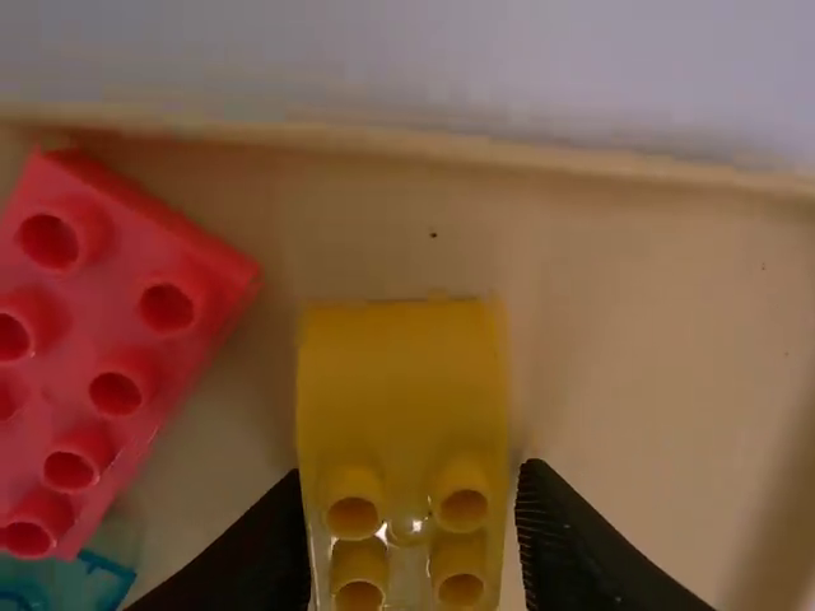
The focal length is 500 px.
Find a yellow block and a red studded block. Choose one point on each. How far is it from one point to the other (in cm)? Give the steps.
Yellow block: at (401, 369), depth ≈ 6.7 cm
Red studded block: at (116, 363), depth ≈ 6.8 cm
Offset across the image ≈ 4.0 cm
Depth offset = 6.8 − 6.7 = 0.1 cm
Distance = √(offset across the image² + depth offset²) = √(4.0² + 0.1²) = 4.0 cm
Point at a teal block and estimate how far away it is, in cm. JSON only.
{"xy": [83, 584], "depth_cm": 9.5}
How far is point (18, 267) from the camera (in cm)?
6.6
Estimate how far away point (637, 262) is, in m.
0.081
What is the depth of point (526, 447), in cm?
9.4
